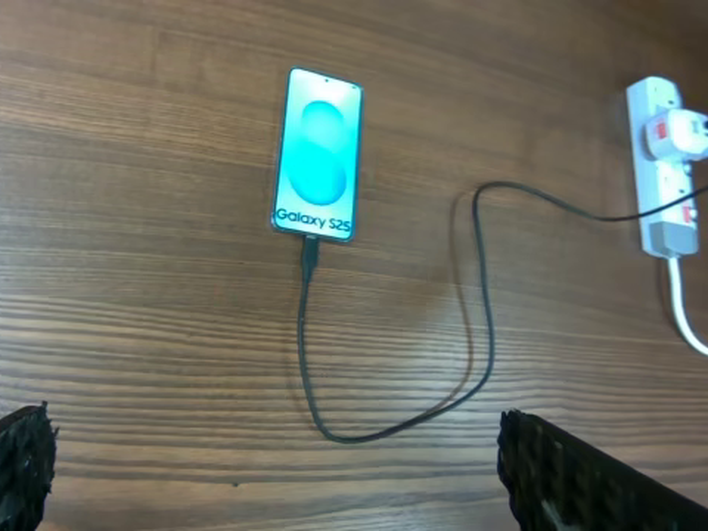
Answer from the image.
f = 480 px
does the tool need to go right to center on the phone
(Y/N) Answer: Y
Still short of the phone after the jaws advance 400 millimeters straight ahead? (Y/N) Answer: N
